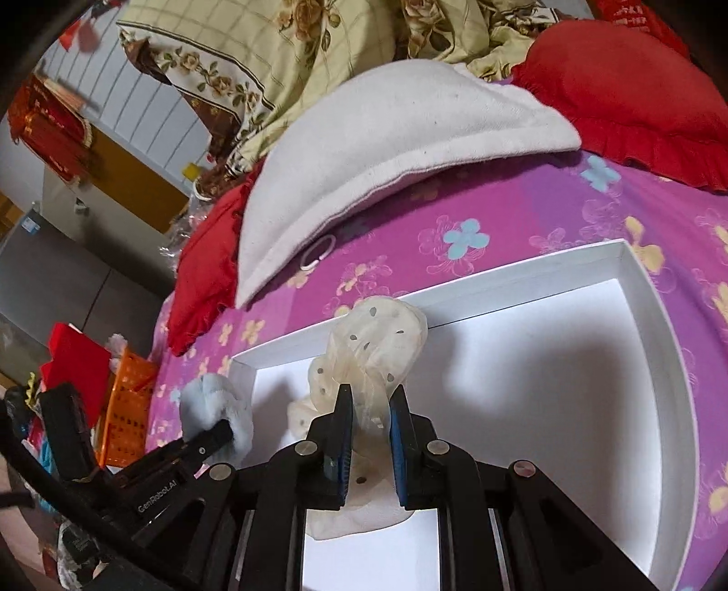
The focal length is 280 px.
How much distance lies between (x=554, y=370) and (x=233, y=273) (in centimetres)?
42.3

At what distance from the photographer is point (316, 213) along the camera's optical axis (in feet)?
0.826

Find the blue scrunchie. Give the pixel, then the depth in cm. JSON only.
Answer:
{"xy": [205, 400], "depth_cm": 17.3}

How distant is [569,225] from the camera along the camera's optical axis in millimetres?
150

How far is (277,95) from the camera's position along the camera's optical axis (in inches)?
21.90

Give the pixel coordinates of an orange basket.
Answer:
(130, 405)

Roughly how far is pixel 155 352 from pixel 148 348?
0.629 metres

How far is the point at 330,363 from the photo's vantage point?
0.161m

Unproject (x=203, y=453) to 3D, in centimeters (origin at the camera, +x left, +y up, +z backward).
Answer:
(11.7, -9.3, -16.0)

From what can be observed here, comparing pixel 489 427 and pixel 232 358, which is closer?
pixel 489 427

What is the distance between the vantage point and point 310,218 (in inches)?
10.13

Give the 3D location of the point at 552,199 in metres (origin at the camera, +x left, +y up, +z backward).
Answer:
(-0.141, 0.094, -0.163)

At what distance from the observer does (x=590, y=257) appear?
0.111 m

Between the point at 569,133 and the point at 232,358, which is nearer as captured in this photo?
the point at 569,133

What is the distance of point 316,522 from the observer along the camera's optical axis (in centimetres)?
11.1

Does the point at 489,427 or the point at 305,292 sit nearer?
the point at 489,427

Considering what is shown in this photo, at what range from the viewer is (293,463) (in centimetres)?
6.9

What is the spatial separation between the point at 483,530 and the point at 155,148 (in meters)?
1.381

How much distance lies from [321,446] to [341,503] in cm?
2.0

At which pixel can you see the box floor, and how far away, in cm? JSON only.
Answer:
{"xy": [546, 409], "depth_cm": 11.9}
